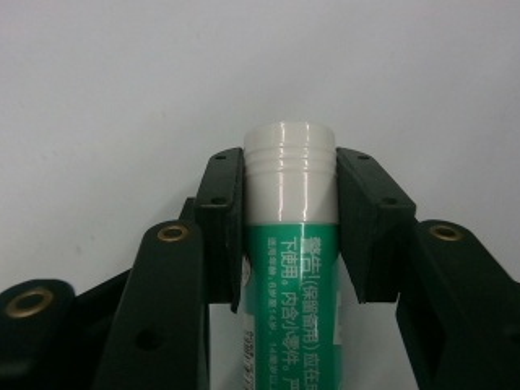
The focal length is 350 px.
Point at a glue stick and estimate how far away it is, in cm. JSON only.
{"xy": [291, 343], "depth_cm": 7.4}
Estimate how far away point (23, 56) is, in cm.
14.2
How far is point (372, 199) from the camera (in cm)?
7.4
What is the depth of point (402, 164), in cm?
13.5
